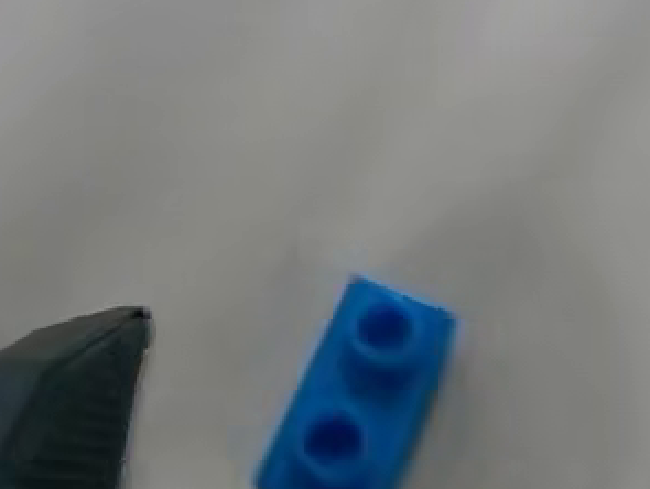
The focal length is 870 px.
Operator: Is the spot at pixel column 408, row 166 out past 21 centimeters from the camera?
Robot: No.
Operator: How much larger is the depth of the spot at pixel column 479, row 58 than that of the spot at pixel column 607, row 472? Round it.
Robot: 4 centimeters.
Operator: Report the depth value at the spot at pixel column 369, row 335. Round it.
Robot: 12 centimeters.
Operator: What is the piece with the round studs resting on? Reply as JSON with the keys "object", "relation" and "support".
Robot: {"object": "studded piece", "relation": "on", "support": "pale grey surface"}
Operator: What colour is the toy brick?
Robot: Bright blue
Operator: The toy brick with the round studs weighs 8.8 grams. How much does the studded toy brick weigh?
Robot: The studded toy brick weighs 8.8 grams.
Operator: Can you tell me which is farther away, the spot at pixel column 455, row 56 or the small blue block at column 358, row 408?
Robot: The spot at pixel column 455, row 56.
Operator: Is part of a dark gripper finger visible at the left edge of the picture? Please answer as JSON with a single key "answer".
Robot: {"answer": "yes"}
